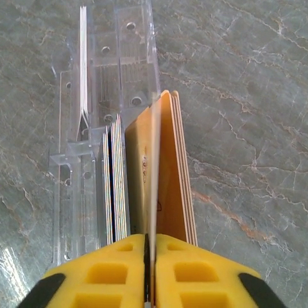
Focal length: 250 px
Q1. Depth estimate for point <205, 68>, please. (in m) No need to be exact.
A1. Its depth is about 0.25 m.

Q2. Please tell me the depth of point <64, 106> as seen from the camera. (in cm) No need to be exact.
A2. 25 cm from the camera.

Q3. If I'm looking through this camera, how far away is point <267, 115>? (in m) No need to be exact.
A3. That's 0.23 m.

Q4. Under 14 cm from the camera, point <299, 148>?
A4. no

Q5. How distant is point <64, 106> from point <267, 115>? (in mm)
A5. Looks like 193 mm.

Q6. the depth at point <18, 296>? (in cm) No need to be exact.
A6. Somewhere near 20 cm.

